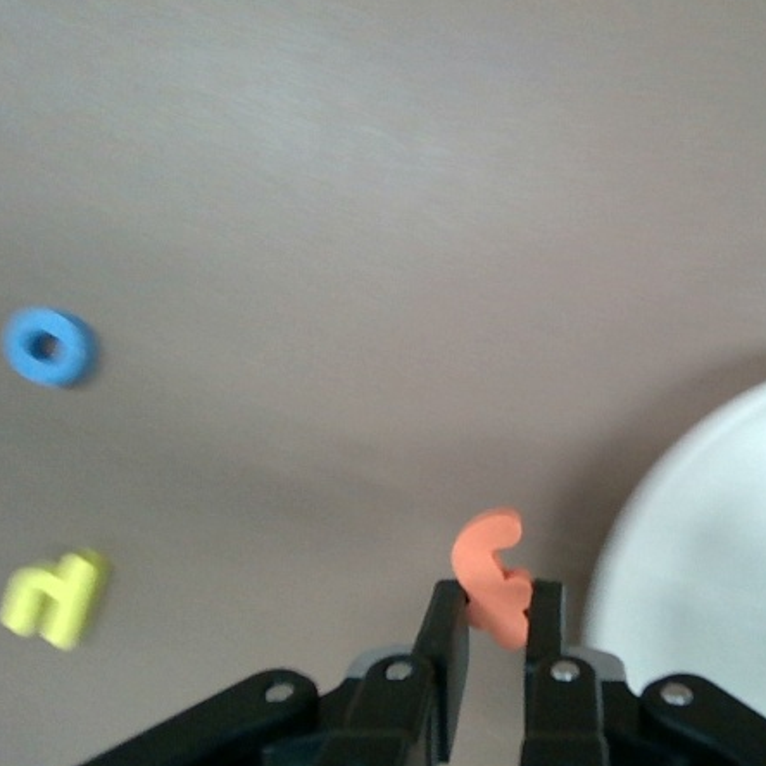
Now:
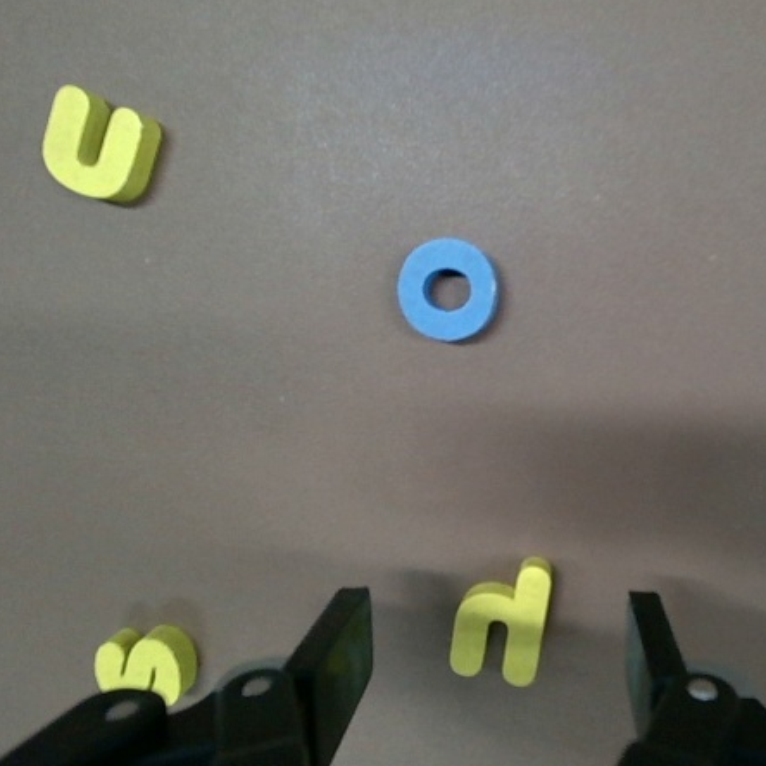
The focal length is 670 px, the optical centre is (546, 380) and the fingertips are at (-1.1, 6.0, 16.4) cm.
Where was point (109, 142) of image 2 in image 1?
out of view
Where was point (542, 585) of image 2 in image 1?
[83, 572]
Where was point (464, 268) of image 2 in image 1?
[58, 333]
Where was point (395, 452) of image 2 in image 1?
out of view
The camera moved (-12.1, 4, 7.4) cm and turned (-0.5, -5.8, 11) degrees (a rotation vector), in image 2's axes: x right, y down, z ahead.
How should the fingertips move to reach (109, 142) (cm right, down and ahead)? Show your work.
Same point in image 1: out of view, so can't triangulate
Estimated depth ≈ 16.4 cm
Right of the camera = (x - centre x) × depth / focal length = (109 - 546) × 16.4 / 670 = -10.7 cm
Down from the camera = (y - centre y) × depth / focal length = (142 - 380) × 16.4 / 670 = -5.8 cm
From the fingertips = (right, down, depth) - fingertips = (-10.7, -5.8, 16.4) - (-1.1, 6.0, 16.4) = (-9.6, -11.8, 0.0) cm
Between the fingers? no
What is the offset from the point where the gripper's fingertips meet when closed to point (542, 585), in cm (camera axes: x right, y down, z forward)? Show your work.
Same point in image 1: (83, 572)
Lens distortion: small
With the camera's turn undone = (83, 572) rotated by (0.5, 5.8, -11) degrees = (218, 628)
Shift in x = 218 - 542 = -324 px
Pixels from centre = 218 - 546 = -328 px
Depth = (focal length × move right - pixels from centre × move ahead) / shift = (670 × (-12.1) - (-328) × 7.4) / (-324) = (-8107 - (-2427.2)) / (-324) = -5679.8 / (-324) = 17.5 cm
Right of the camera = (x - centre x) × depth / focal length = (542 - 546) × 17.5 / 670 = -0.1 cm
Down from the camera = (y - centre y) × depth / focal length = (585 - 380) × 17.5 / 670 = 5.4 cm
From the fingertips = (right, down, depth) - fingertips = (-0.1, 5.4, 17.5) - (-1.1, 6.0, 16.4) = (1.0, -0.6, 1.1) cm
Between the fingers? maybe
